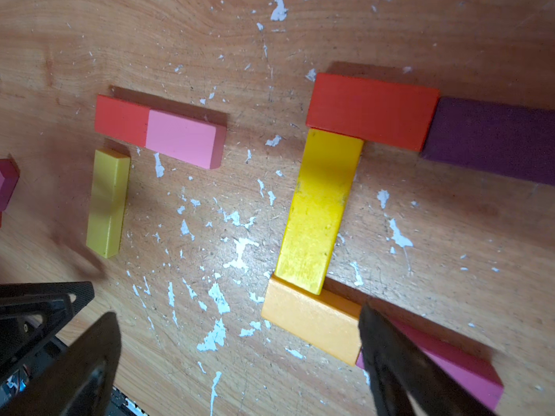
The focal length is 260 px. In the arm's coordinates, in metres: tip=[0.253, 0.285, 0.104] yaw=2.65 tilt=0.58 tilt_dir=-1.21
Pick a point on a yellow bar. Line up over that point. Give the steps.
Yellow bar: at (333, 151)
Spot straight below the gripper: (296, 251)
Gap right in the image ≈ 0.019 m
Gap up in the image ≈ 0.058 m
Image right, in the arm's axes = (cos(yaw), sin(yaw)) = (cos(2.65), sin(2.65)) = (-0.882, 0.472)
Image up, in the arm's axes = (-sin(yaw), cos(yaw)) = (-0.472, -0.882)
Move = gap right · image right + gap up · image up = 0.019 · (-0.882, 0.472) + 0.058 · (-0.472, -0.882) = (-0.044, -0.042) m
Target = tip + move = (0.253, 0.285) + (-0.044, -0.042) = (0.209, 0.243) m
Distance to move = √((-0.044)² + (-0.042)²) = 0.061 m
Lined up before the move (within 0.02 m)? 0.061 ≥ 0.02, so no
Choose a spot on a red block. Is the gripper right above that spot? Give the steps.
Red block: at (364, 108)
Spot straight below the gripper: (296, 251)
Gap right in the image ≈ 0.034 m
Gap up in the image ≈ 0.078 m
Image right, in the arm's axes = (cos(yaw), sin(yaw)) = (cos(2.65), sin(2.65)) = (-0.882, 0.472)
Image up, in the arm's axes = (-sin(yaw), cos(yaw)) = (-0.472, -0.882)
Move = gap right · image right + gap up · image up = 0.034 · (-0.882, 0.472) + 0.078 · (-0.472, -0.882) = (-0.067, -0.053) m
Target = tip + move = (0.253, 0.285) + (-0.067, -0.053) = (0.186, 0.232) m
Distance to move = √((-0.067)² + (-0.053)²) = 0.085 m
Lined up (within 0.02 m)? 0.085 ≥ 0.02, so no
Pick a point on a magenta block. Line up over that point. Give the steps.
Magenta block: at (2, 174)
Spot straight below the gripper: (296, 251)
Gap right in the image ≈ -0.343 m
Gap up in the image ≈ 0.030 m
Image right, in the arm's axes = (cos(yaw), sin(yaw)) = (cos(2.65), sin(2.65)) = (-0.882, 0.472)
Image up, in the arm's axes = (-sin(yaw), cos(yaw)) = (-0.472, -0.882)
Move = gap right · image right + gap up · image up = -0.343 · (-0.882, 0.472) + 0.030 · (-0.472, -0.882) = (0.288, -0.188) m
Target = tip + move = (0.253, 0.285) + (0.288, -0.188) = (0.541, 0.097) m
Distance to move = √(0.288² + (-0.188)²) = 0.344 m
Lined up before the move (within 0.02 m)? 0.344 ≥ 0.02, so no
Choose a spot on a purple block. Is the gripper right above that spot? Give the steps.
Purple block: at (543, 146)
Spot straight below the gripper: (296, 251)
Gap right in the image ≈ 0.104 m
Gap up in the image ≈ 0.060 m
Image right, in the arm's axes = (cos(yaw), sin(yaw)) = (cos(2.65), sin(2.65)) = (-0.882, 0.472)
Image up, in the arm's axes = (-sin(yaw), cos(yaw)) = (-0.472, -0.882)
Move = gap right · image right + gap up · image up = 0.104 · (-0.882, 0.472) + 0.060 · (-0.472, -0.882) = (-0.120, -0.004) m
Target = tip + move = (0.253, 0.285) + (-0.120, -0.004) = (0.133, 0.281) m
Distance to move = √((-0.120)² + (-0.004)²) = 0.120 m
Lined up (within 0.02 m)? 0.120 ≥ 0.02, so no
